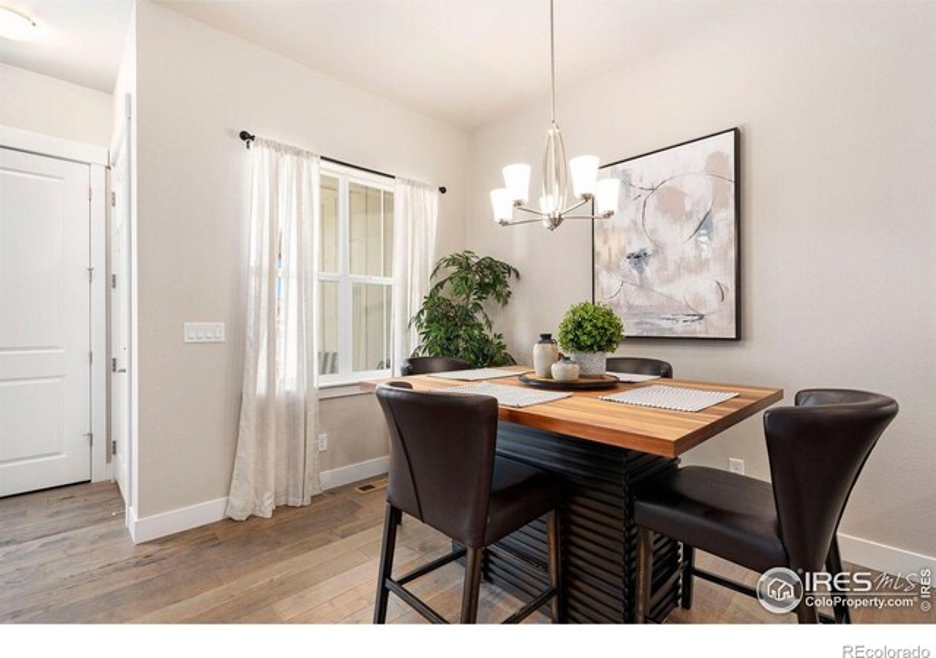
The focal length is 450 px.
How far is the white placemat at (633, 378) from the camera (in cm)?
222.7
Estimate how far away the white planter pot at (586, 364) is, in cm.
203.3
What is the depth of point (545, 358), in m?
2.098
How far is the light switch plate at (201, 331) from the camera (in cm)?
262.5
